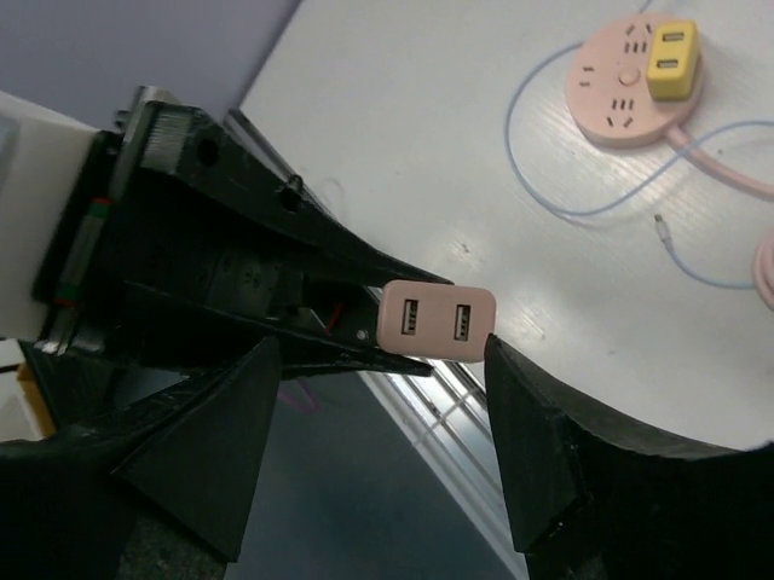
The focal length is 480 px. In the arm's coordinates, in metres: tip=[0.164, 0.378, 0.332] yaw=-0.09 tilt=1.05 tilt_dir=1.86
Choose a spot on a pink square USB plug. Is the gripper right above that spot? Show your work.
Pink square USB plug: pixel (431, 320)
Where the gripper would land: (407, 343)
Gap right in the image ≈ 0.006 m
Gap up in the image ≈ 0.008 m
Image right, in the arm's axes = (cos(yaw), sin(yaw)) = (cos(-0.09), sin(-0.09)) = (0.996, -0.090)
Image up, in the arm's axes = (-sin(yaw), cos(yaw)) = (0.090, 0.996)
Move = gap right × image right + gap up × image up = 0.006 × (0.996, -0.090) + 0.008 × (0.090, 0.996) = (0.007, 0.007) m
New position = tip + move = (0.164, 0.378) + (0.007, 0.007) = (0.171, 0.385) m
Length of the move = √(0.007² + 0.007²) = 0.010 m
Lined up (within 0.02 m)? 0.010 < 0.02, so yes
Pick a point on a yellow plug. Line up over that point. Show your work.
Yellow plug: pixel (675, 51)
Where the gripper would land: (407, 343)
Gap right in the image ≈ 0.076 m
Gap up in the image ≈ 0.191 m
Image right, in the arm's axes = (cos(yaw), sin(yaw)) = (cos(-0.09), sin(-0.09)) = (0.996, -0.090)
Image up, in the arm's axes = (-sin(yaw), cos(yaw)) = (0.090, 0.996)
Move = gap right × image right + gap up × image up = 0.076 × (0.996, -0.090) + 0.191 × (0.090, 0.996) = (0.093, 0.183) m
New position = tip + move = (0.164, 0.378) + (0.093, 0.183) = (0.257, 0.561) m
Length of the move = √(0.093² + 0.183²) = 0.205 m
Lined up already (within 0.02 m)? 0.205 ≥ 0.02, so no
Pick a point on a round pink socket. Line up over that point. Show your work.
Round pink socket: pixel (611, 105)
Where the gripper would land: (407, 343)
Gap right in the image ≈ 0.029 m
Gap up in the image ≈ 0.181 m
Image right, in the arm's axes = (cos(yaw), sin(yaw)) = (cos(-0.09), sin(-0.09)) = (0.996, -0.090)
Image up, in the arm's axes = (-sin(yaw), cos(yaw)) = (0.090, 0.996)
Move = gap right × image right + gap up × image up = 0.029 × (0.996, -0.090) + 0.181 × (0.090, 0.996) = (0.045, 0.178) m
New position = tip + move = (0.164, 0.378) + (0.045, 0.178) = (0.209, 0.556) m
Length of the move = √(0.045² + 0.178²) = 0.184 m
Lined up already (within 0.02 m)? 0.184 ≥ 0.02, so no
